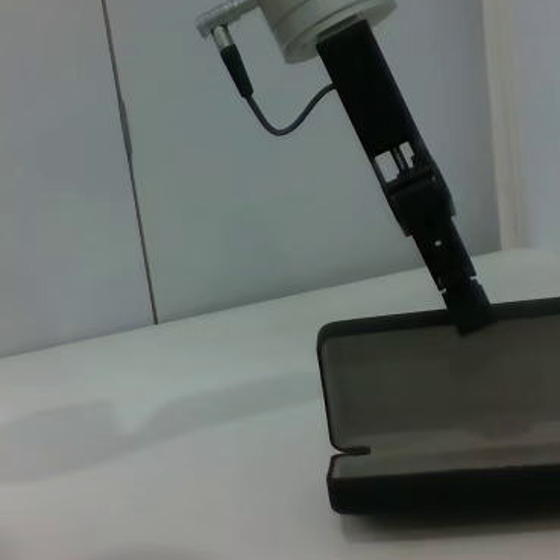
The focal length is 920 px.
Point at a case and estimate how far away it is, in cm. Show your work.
Location: (545, 405)
Edges: (507, 304), (524, 502)
Size in pixels = √((524 - 507)² + (502 - 304)²) = 199 px
True size ≈ 8.7 cm
Distance from the camera = focal length × true size / size in pixels = 920 × 8.7 / 199 = 40.2 cm
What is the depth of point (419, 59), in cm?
86.0
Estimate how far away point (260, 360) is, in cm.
67.8
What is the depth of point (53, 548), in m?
0.43
